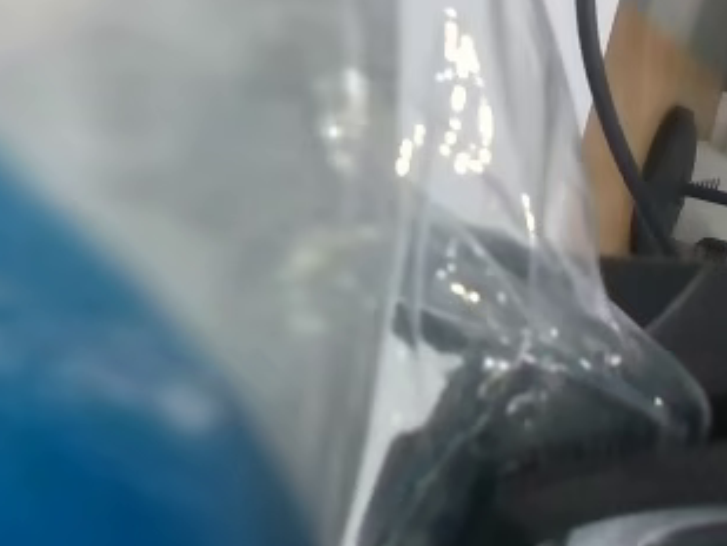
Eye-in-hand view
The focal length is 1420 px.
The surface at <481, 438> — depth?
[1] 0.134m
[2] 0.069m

[1]

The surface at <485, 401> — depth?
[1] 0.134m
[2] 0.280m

[1]

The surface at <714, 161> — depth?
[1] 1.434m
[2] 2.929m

[2]

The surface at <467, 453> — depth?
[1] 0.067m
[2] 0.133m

[2]

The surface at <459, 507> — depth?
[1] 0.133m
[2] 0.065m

[1]

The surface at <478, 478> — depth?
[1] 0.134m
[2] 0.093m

[1]

